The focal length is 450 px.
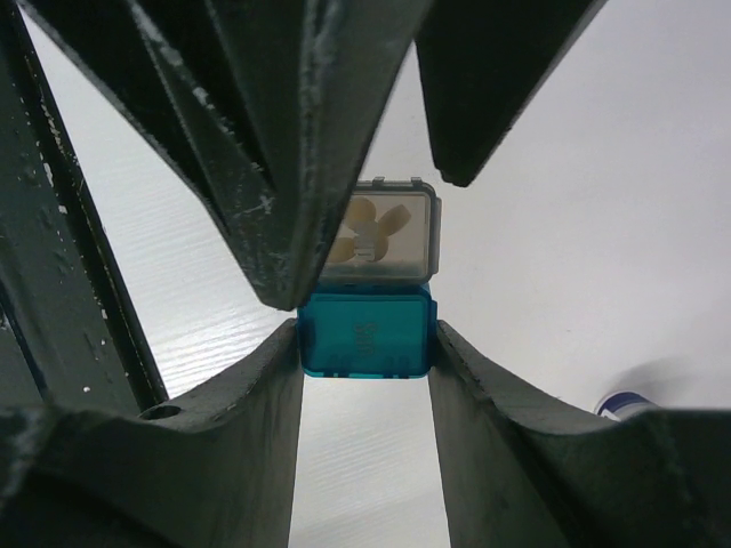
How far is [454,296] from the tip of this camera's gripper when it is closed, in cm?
20.6

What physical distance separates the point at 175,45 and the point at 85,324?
31.7cm

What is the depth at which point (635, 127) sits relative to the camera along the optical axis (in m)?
0.34

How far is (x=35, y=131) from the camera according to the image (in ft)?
0.96

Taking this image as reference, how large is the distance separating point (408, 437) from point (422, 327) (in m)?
0.26

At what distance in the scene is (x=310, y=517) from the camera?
0.36 metres

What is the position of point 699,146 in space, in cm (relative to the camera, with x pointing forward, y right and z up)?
(34.8, 25.9, 10.3)

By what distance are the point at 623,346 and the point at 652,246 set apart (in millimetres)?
86

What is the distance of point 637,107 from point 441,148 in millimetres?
277

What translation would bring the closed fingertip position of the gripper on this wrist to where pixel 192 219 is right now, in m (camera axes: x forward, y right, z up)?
(0.165, -0.125, 0.057)

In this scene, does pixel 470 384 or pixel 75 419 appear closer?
pixel 75 419

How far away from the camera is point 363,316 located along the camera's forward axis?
0.417ft

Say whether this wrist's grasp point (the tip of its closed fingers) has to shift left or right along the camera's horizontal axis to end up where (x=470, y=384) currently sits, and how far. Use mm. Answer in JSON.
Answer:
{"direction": "right", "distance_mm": 21}

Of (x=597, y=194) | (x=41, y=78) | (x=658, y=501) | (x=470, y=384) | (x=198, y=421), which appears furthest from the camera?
(x=597, y=194)

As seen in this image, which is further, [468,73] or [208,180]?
[468,73]

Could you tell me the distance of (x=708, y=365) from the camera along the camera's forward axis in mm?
381

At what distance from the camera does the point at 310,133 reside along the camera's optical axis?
0.06 metres

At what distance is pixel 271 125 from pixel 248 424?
0.05 m

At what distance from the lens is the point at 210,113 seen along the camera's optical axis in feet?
0.23

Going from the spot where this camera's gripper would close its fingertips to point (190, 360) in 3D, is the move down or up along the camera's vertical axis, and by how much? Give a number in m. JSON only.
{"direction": "down", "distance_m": 0.045}

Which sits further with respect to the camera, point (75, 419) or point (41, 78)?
point (41, 78)

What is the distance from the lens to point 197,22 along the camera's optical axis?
62 mm

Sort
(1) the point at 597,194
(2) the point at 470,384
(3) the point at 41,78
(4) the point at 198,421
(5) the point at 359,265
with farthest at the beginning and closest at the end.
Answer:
(1) the point at 597,194 > (3) the point at 41,78 > (5) the point at 359,265 > (2) the point at 470,384 > (4) the point at 198,421

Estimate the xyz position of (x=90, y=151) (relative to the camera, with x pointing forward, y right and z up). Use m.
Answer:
(0.300, -0.190, 0.085)

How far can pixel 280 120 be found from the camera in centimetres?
6.1

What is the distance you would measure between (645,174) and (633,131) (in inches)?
1.36

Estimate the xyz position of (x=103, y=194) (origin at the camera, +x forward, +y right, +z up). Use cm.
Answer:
(30.5, -18.4, 5.7)
